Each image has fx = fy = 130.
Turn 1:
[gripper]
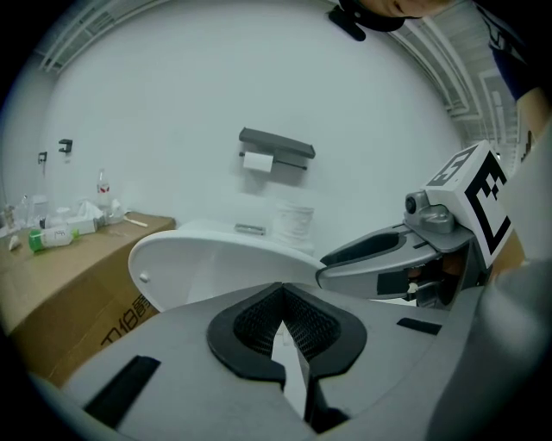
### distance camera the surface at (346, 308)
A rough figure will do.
6 centimetres

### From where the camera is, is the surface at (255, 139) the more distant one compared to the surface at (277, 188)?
no

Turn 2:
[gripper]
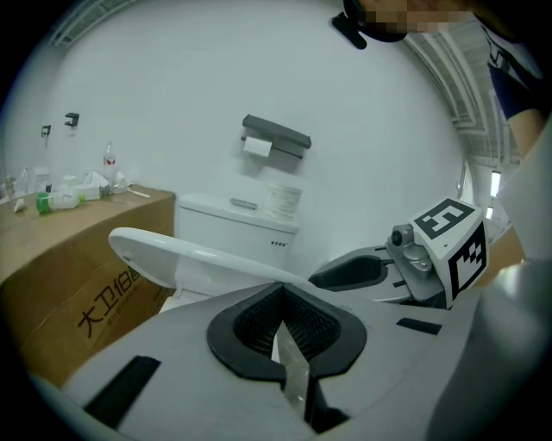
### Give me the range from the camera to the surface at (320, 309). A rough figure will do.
6 centimetres

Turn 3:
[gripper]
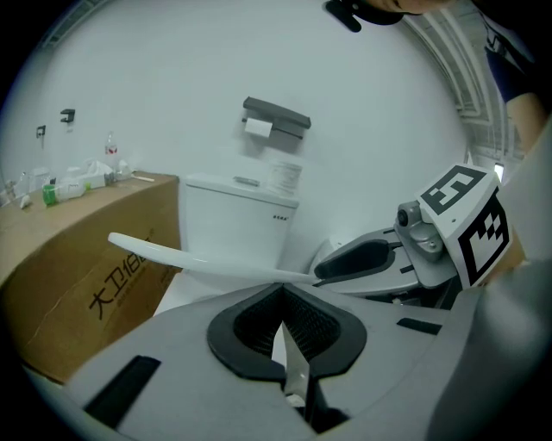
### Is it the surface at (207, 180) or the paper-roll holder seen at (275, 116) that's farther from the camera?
the paper-roll holder seen at (275, 116)

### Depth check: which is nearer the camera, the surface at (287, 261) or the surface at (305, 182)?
the surface at (305, 182)

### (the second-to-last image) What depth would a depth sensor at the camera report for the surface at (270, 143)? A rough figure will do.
47 centimetres

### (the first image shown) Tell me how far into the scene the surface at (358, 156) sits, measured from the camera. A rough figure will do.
55 centimetres

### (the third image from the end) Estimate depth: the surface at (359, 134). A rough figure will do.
52 centimetres

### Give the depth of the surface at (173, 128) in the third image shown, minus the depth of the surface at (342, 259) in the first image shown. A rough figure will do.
31 centimetres

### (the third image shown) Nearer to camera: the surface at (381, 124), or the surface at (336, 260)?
the surface at (336, 260)

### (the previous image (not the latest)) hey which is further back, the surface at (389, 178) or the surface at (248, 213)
the surface at (389, 178)

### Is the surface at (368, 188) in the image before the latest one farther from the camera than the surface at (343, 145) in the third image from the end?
yes

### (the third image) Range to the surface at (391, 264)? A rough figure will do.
9 centimetres

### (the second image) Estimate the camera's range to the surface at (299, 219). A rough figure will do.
66 centimetres

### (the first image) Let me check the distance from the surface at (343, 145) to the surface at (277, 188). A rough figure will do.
37 centimetres

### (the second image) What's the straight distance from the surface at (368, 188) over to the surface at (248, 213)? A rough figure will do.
70 centimetres

